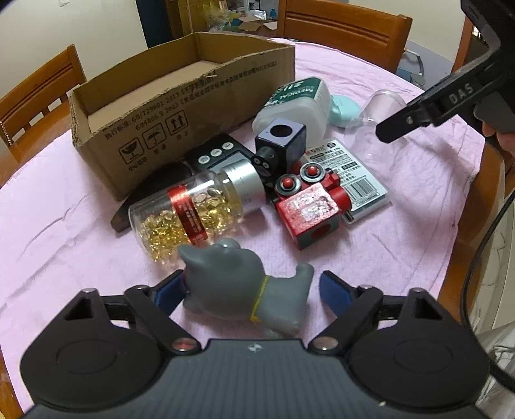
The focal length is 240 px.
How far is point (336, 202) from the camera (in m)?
0.155
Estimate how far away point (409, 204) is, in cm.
18.6
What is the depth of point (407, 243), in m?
0.165
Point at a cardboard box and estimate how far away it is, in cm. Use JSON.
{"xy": [186, 91], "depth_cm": 18.1}
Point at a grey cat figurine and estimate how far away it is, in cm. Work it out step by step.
Pixel: (228, 282)
Endpoints: (186, 266), (306, 306)
Apparent size = sqrt((306 - 186)^2 + (306 - 266)^2) = 126 px
True size ≈ 6.5 cm
Distance = focal length * true size / apparent size = 240 * 6.5 / 126 = 12.4 cm
